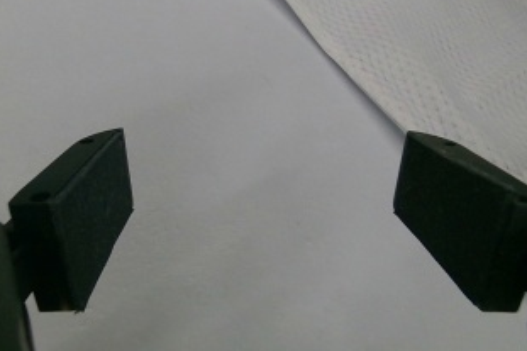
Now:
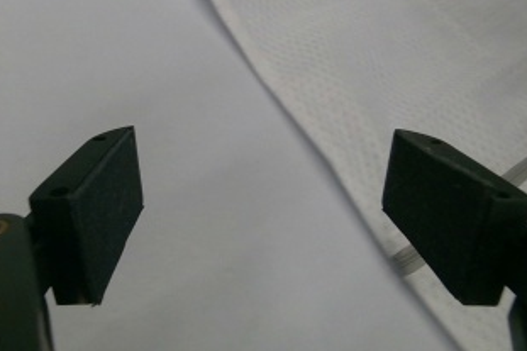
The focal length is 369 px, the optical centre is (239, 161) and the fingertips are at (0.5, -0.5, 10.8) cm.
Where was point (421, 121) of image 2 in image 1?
[496, 92]
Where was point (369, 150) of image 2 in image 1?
[446, 119]
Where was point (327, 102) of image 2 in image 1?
[397, 72]
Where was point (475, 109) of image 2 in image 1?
out of view
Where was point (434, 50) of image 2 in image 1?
[504, 22]
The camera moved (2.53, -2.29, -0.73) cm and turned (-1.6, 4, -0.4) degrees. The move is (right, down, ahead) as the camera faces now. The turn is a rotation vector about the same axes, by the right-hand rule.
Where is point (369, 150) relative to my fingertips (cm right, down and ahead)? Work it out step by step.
In image 1: (446, 119)
Lens distortion: small
With the camera's turn undone = (446, 119) rotated by (1.6, -4, 0.4) degrees = (414, 112)
Disparity in x = 414 - 369 = 45 px
Pixels from centre = 414 - 239 = 175 px
Depth = (focal length * move right - pixels from centre * move ahead) / disparity = (369 * 2.53 - 175 * (-0.73)) / 45 = (933.57 - (-127.75)) / 45 = 1061.32 / 45 = 23.6 cm
Right of the camera = (x - centre x) * depth / focal length = (369 - 239) * 23.6 / 369 = 8.3 cm
Down from the camera = (y - centre y) * depth / focal length = (150 - 161) * 23.6 / 369 = -0.7 cm
Offset = (right, down, depth) - fingertips = (8.3, -0.7, 23.6) - (0.5, -0.5, 10.8) = (7.8, -0.2, 12.8) cm
Between the fingers? no
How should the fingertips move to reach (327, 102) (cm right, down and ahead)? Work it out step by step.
In image 1: (397, 72)
Lens distortion: small
With the camera's turn undone = (397, 72) rotated by (1.6, -4, 0.4) degrees = (369, 65)
Disparity in x = 369 - 327 = 42 px
Pixels from centre = 369 - 239 = 130 px
Depth = (focal length * move right - pixels from centre * move ahead) / disparity = (369 * 2.53 - 130 * (-0.73)) / 42 = (933.57 - (-94.9)) / 42 = 1028.47 / 42 = 24.5 cm
Right of the camera = (x - centre x) * depth / focal length = (327 - 239) * 24.5 / 369 = 5.8 cm
Down from the camera = (y - centre y) * depth / focal length = (102 - 161) * 24.5 / 369 = -3.9 cm
Offset = (right, down, depth) - fingertips = (5.8, -3.9, 24.5) - (0.5, -0.5, 10.8) = (5.3, -3.4, 13.7) cm
Between the fingers? no
